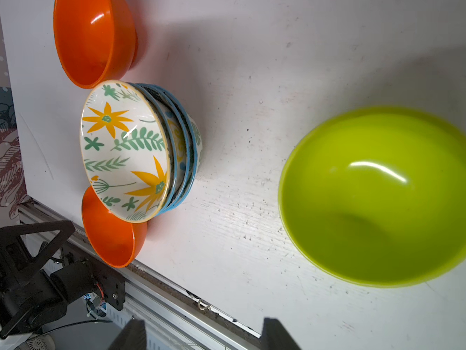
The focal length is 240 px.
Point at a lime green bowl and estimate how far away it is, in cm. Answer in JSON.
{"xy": [387, 188], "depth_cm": 18.1}
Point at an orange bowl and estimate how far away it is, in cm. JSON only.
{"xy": [93, 22], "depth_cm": 29.0}
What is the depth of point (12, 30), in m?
0.433
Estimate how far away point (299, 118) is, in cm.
21.3
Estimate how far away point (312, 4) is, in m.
0.189
